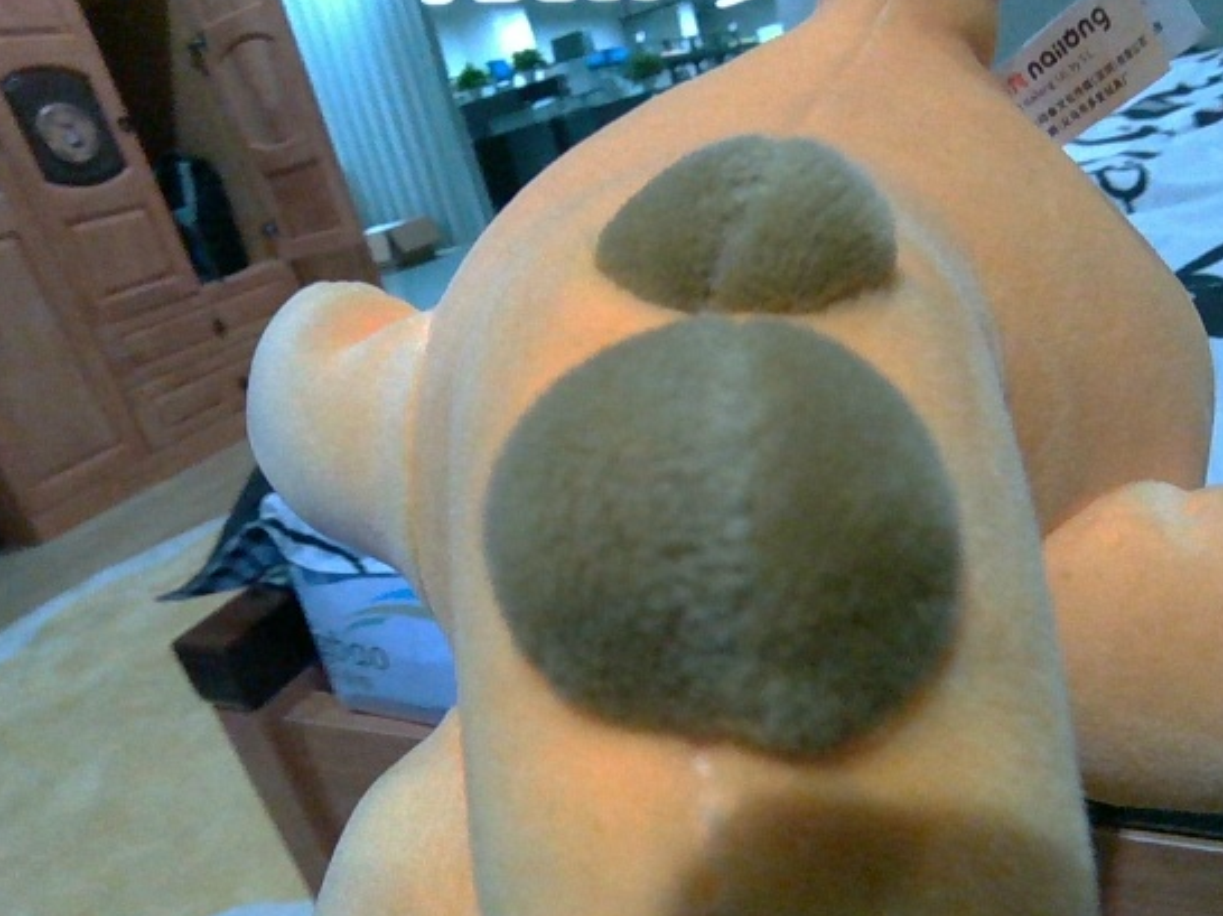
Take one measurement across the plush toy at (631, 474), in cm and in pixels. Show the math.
Physical size ≈ 13.6 cm
Opposite edges: (269, 474), (1201, 474)
Apparent size = 1201 − 269 = 932 px
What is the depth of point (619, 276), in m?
0.064
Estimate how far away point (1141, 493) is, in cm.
11.1
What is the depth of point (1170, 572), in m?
0.102
